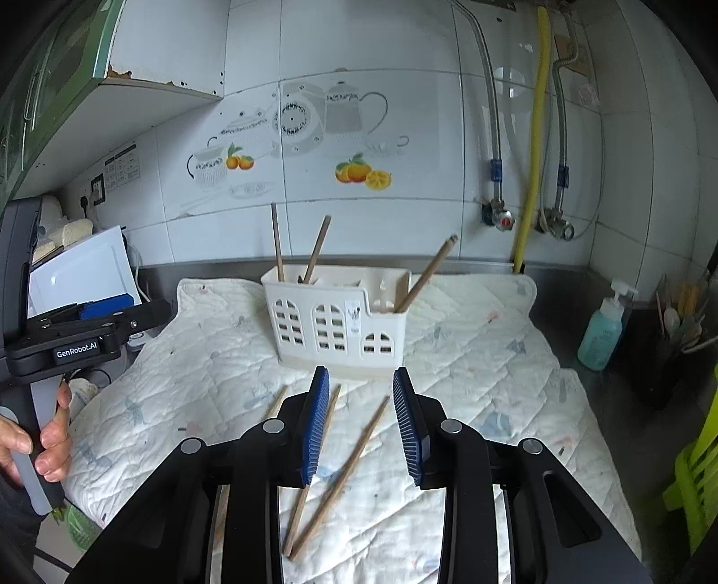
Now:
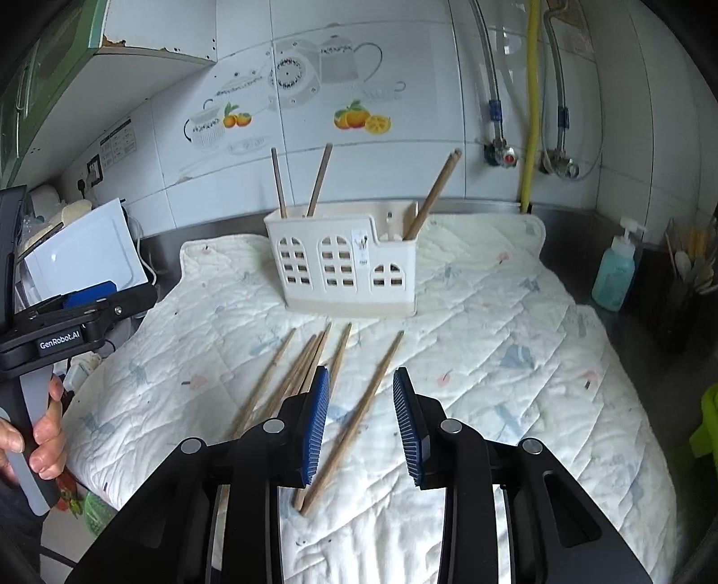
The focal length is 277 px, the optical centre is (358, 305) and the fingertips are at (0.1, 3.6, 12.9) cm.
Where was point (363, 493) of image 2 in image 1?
[344, 545]
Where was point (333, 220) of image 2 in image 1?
[328, 289]
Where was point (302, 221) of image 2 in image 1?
[298, 287]
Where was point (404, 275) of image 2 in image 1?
[394, 343]
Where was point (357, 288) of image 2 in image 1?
[348, 353]
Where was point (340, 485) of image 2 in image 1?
[325, 537]
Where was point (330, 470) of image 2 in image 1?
[316, 524]
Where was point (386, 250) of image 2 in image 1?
[377, 321]
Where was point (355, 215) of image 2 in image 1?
[349, 288]
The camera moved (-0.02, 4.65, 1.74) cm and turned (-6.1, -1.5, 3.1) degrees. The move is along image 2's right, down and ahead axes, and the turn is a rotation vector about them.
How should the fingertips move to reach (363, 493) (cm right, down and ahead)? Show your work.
Same point in image 1: (344, 545)
Lens distortion: too large to triangulate
Depth ~ 18.3 cm
Right of the camera ~ 0.4 cm
Down from the camera ~ 15.0 cm
From the fingertips = (right, down, depth) - fingertips = (0.4, 15.0, 18.3) - (0.1, 3.6, 12.9) = (0.3, 11.4, 5.4) cm
If I closed now, would that point be between the fingertips? no
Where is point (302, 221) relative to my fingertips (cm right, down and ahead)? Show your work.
Same point in image 1: (298, 287)
Lens distortion: too large to triangulate
Depth ~ 31.7 cm
Right of the camera ~ -6.6 cm
Down from the camera ~ -10.1 cm
From the fingertips = (right, down, depth) - fingertips = (-6.6, -10.1, 31.7) - (0.1, 3.6, 12.9) = (-6.7, -13.7, 18.8) cm
If I closed now, would that point be between the fingertips? no
